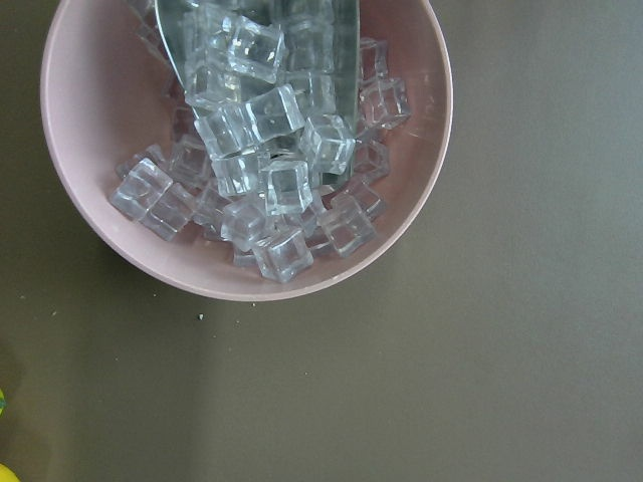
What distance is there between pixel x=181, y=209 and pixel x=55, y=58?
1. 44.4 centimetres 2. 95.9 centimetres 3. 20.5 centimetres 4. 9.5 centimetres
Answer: 4
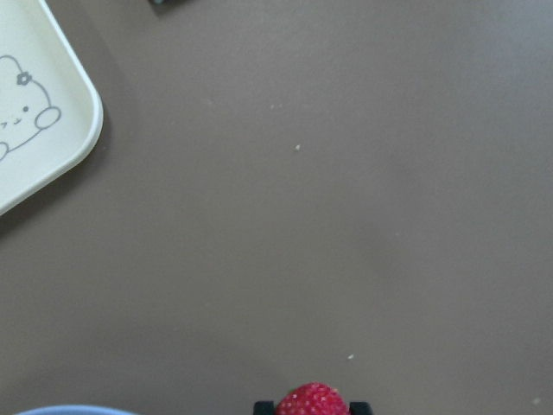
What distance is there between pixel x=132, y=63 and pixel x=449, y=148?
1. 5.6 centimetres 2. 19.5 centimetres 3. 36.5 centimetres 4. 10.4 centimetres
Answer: 2
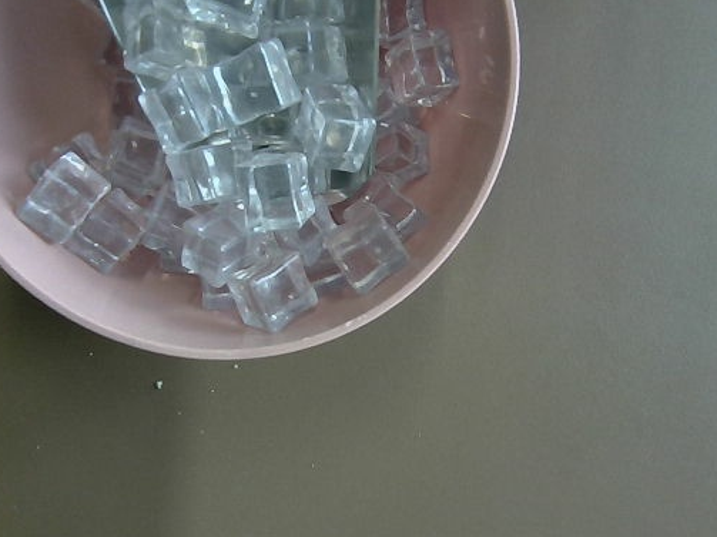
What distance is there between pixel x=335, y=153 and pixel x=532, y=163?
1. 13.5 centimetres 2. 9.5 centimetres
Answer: 1
